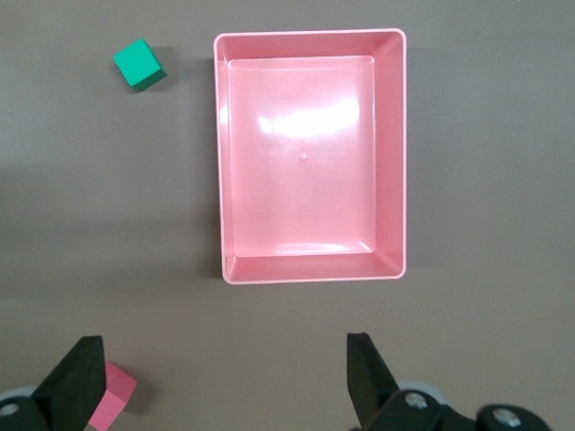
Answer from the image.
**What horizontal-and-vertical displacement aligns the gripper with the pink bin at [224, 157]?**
2.6 cm left, 5.7 cm up.

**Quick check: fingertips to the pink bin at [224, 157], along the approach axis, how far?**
Approx. 42.6 cm.

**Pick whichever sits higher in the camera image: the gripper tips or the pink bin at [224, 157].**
The pink bin at [224, 157].

